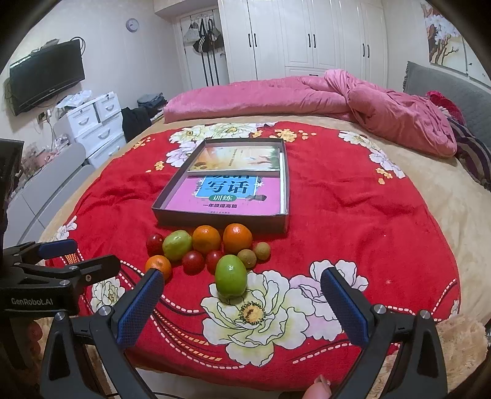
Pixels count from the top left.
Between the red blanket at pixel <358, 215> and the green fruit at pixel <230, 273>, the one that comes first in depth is the green fruit.
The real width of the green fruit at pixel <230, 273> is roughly 3.8 cm.
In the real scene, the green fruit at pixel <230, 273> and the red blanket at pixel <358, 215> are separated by 23.5 cm, point to point.
